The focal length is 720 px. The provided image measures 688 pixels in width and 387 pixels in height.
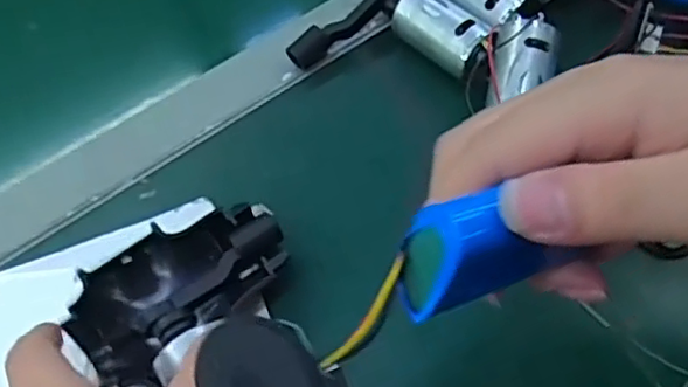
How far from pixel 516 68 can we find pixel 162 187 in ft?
0.684

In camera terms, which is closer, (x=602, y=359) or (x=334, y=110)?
(x=602, y=359)

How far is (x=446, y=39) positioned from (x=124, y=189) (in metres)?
0.202

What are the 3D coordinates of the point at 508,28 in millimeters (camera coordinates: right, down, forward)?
(92, -93, 400)

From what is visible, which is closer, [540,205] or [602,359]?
[540,205]

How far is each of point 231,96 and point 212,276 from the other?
5.20 inches

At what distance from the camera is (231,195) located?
412 mm

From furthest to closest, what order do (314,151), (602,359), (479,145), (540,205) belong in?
1. (314,151)
2. (602,359)
3. (479,145)
4. (540,205)

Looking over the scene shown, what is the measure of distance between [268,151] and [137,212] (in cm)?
7.9

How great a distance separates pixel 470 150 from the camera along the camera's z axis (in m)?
0.205

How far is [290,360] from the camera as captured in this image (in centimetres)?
18.5

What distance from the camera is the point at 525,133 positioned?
0.651ft

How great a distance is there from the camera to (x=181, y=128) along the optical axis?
0.440 meters

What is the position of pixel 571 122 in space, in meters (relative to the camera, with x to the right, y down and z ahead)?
(0.062, -0.020, 0.194)

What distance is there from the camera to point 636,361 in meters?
0.341

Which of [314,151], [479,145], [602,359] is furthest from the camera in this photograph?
[314,151]

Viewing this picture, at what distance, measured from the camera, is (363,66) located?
44.7 cm

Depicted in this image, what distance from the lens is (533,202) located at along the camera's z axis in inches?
7.17

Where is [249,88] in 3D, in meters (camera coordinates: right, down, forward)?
(-0.057, -0.064, 0.447)

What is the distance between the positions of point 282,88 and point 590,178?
0.289 metres

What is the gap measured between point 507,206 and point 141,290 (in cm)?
24.7

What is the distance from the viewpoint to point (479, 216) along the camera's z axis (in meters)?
0.182

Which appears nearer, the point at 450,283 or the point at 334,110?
the point at 450,283
